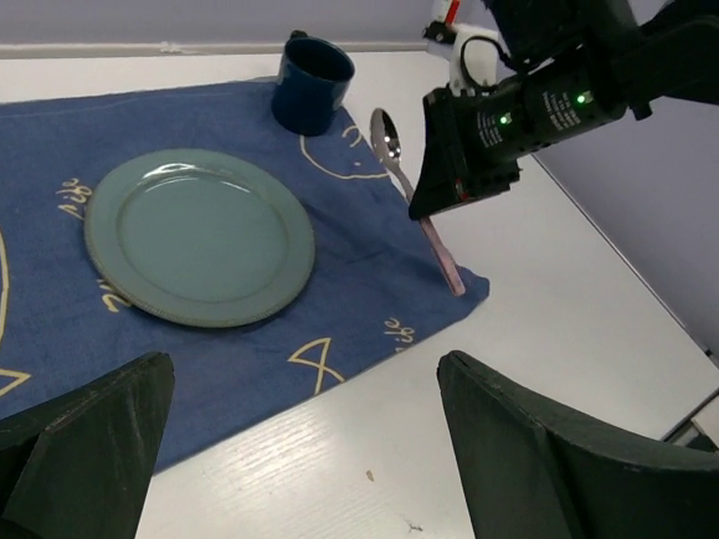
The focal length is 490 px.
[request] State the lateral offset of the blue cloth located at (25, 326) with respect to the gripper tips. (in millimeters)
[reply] About 229 millimetres to the left.
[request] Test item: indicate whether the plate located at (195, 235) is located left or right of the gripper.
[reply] Easy: left.
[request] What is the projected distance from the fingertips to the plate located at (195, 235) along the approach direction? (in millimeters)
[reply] Roughly 273 millimetres.
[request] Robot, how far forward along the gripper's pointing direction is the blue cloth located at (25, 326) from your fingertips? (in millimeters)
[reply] It's 145 millimetres.
